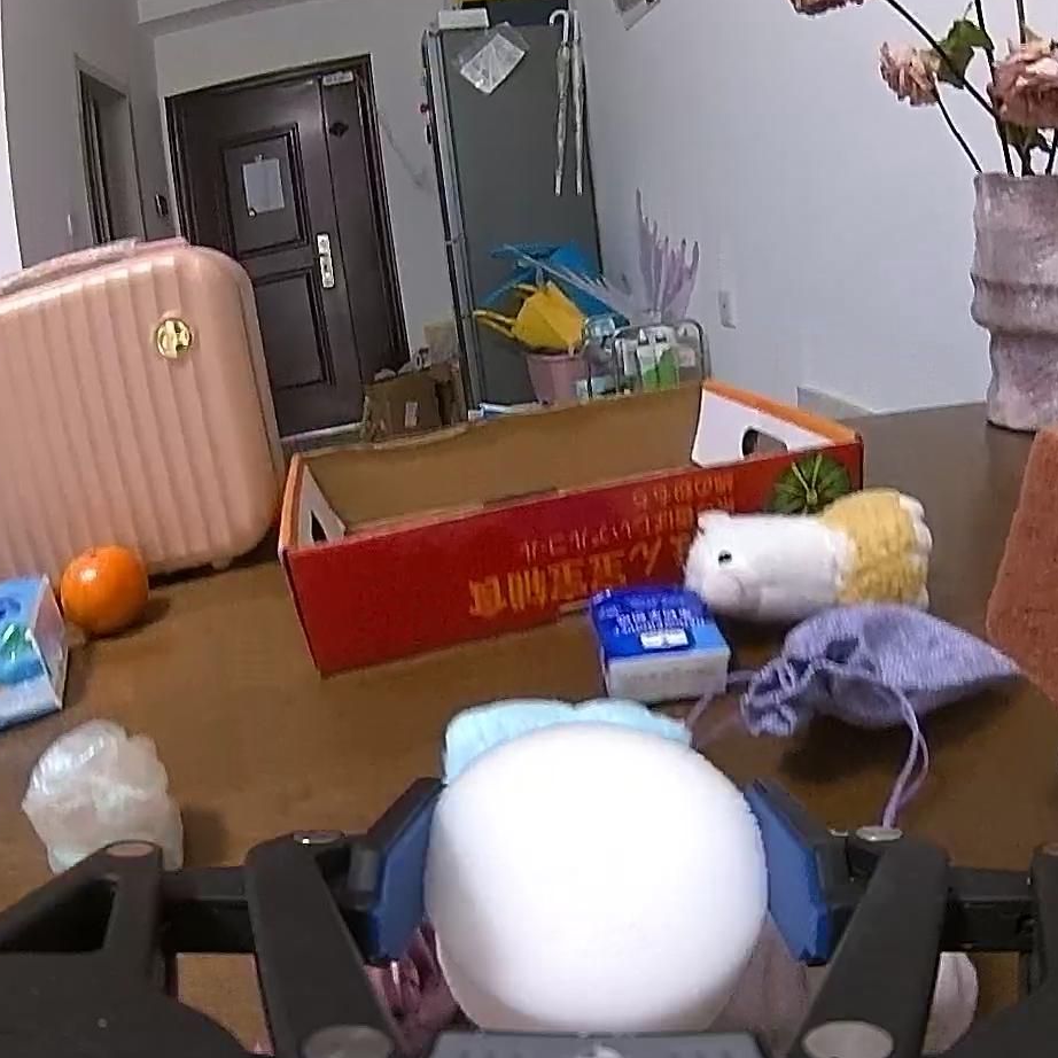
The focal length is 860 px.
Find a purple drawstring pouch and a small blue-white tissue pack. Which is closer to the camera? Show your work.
Purple drawstring pouch: pixel (871, 670), depth ≈ 28.6 cm
Small blue-white tissue pack: pixel (659, 642), depth ≈ 37.3 cm
Comparison: 28.6 < 37.3
Closer: purple drawstring pouch
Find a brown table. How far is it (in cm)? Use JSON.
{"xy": [240, 728], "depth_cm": 39.2}
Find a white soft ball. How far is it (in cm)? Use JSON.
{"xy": [596, 923], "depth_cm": 11.6}
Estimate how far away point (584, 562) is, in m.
0.45
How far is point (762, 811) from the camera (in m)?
0.14
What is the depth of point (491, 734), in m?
0.30
